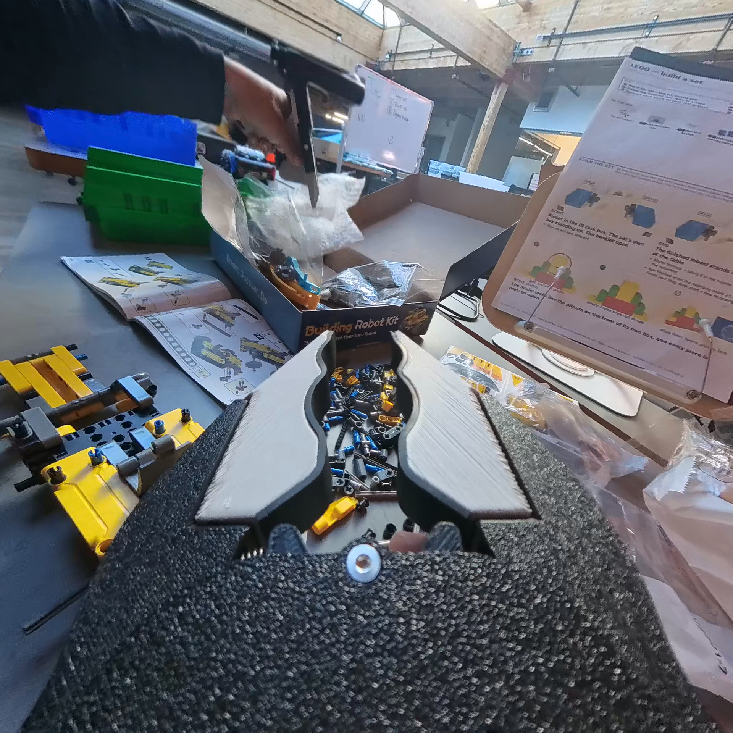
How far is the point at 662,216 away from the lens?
386 mm

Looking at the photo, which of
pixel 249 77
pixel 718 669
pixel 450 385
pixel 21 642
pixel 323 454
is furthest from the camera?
pixel 249 77

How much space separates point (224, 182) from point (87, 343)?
248mm

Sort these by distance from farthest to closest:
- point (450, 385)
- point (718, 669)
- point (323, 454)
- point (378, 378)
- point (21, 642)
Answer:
point (378, 378) → point (718, 669) → point (21, 642) → point (450, 385) → point (323, 454)

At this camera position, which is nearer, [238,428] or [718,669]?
[238,428]

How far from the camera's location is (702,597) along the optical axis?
0.226 metres

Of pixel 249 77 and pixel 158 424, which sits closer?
pixel 158 424

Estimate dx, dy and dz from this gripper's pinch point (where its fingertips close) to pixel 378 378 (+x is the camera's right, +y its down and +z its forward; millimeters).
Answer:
(15, 27, 199)

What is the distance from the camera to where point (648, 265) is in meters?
0.387

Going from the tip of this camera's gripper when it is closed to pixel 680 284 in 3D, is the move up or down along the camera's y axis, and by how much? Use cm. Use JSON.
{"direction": "up", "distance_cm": 8.6}

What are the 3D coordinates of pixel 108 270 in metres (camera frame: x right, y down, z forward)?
(-0.342, -0.128, 0.407)

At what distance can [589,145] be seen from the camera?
0.421 meters

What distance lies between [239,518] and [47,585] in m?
0.174

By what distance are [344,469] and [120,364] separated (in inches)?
8.91

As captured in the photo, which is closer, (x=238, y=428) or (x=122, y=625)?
(x=122, y=625)

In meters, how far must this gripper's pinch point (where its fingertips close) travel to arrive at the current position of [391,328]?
0.276

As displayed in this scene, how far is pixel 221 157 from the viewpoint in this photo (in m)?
0.990

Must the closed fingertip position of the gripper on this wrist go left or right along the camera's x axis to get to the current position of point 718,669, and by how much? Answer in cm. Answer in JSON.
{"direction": "right", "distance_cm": 19.5}

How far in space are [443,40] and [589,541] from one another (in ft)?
23.960

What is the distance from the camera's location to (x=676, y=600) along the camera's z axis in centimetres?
18.7

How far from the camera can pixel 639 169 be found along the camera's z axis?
0.401m

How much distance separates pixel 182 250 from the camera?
53.3 cm

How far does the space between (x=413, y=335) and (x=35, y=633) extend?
16.79 inches

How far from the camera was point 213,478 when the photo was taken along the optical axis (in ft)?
0.229

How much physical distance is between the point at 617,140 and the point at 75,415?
67.3 cm

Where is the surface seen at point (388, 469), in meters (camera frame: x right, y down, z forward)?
(0.018, 0.082, 0.247)

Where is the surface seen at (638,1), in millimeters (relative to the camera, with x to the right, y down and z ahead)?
(3944, -5295, 4459)
